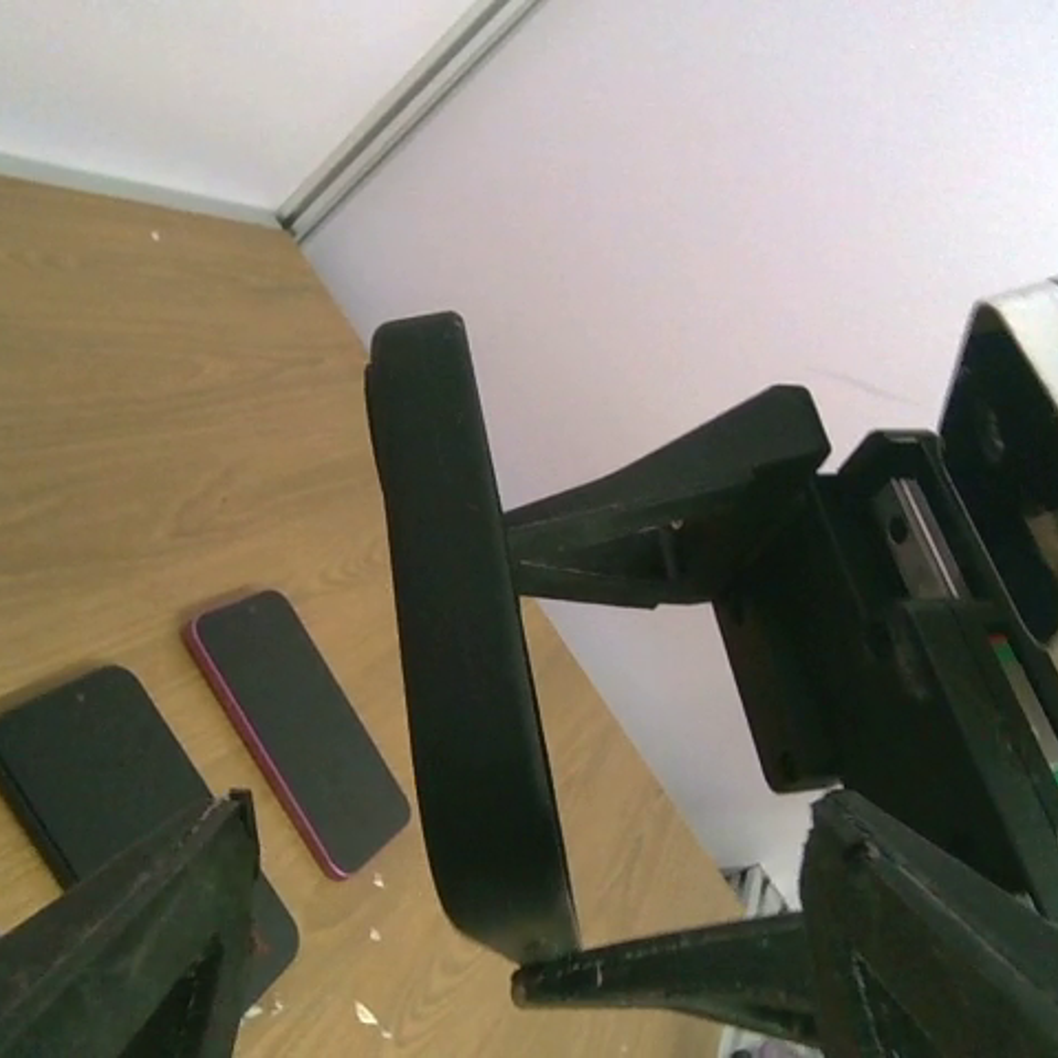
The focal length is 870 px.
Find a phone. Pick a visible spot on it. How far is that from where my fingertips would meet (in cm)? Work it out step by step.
Where the fingertips would meet: at (526, 848), depth: about 9.5 cm
Phone: at (254, 651), depth: about 43.4 cm
Ahead = object depth - fingertip depth = 43.4 - 9.5 = 33.9 cm
Right of the fingertips: about -13.4 cm
Down from the fingertips: about 2.3 cm
Total distance = sqrt(ahead^2 + right^2 + down^2) = sqrt(33.9^2 + (-13.4)^2 + 2.3^2) = 36.5 cm
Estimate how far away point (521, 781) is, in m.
0.087
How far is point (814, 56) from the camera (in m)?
0.633
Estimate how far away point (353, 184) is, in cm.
76.7
